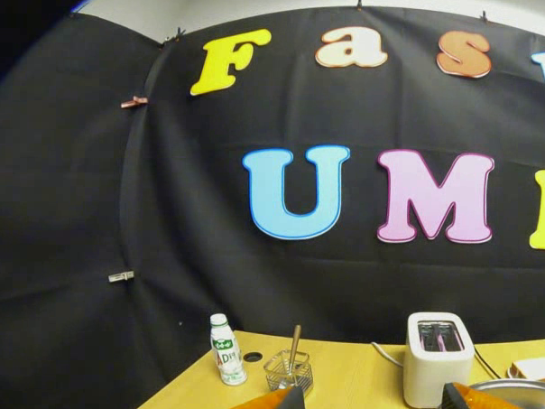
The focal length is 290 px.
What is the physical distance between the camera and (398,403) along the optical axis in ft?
1.377

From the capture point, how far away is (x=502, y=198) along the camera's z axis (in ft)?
2.189

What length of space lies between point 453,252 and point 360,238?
288 mm

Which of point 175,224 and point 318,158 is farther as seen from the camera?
point 175,224

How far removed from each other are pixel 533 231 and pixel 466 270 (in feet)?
0.913

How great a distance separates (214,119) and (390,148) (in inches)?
24.33

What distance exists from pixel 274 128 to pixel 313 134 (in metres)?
0.133

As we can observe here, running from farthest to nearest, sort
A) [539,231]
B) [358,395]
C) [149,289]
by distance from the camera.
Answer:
[149,289]
[539,231]
[358,395]

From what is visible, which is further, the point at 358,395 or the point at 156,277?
the point at 156,277

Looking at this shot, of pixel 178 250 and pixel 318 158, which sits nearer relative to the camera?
pixel 318 158

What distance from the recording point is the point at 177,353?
98.9 cm

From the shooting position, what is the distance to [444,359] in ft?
1.166

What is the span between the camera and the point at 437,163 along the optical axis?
0.747 m

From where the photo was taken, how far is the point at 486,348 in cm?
54.2

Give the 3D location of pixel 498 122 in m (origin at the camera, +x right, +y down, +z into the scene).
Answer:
(0.667, -0.344, 0.681)

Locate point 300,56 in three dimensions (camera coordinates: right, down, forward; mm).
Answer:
(44, -601, 914)

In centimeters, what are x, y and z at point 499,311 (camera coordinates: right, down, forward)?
(69.1, 36.4, 63.1)

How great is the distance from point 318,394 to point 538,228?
2.813 ft

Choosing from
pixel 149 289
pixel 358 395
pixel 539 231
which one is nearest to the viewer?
pixel 358 395

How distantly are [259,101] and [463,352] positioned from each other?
99.1 cm

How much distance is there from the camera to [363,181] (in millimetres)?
826

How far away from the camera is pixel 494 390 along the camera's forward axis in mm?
269

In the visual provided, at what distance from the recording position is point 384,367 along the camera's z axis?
0.577 m
